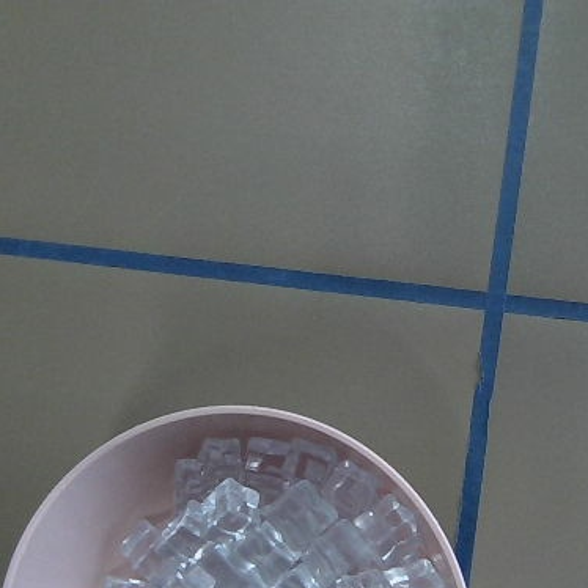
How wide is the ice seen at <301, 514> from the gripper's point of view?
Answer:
2.5 cm.
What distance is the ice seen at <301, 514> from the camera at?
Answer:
33.6 cm.
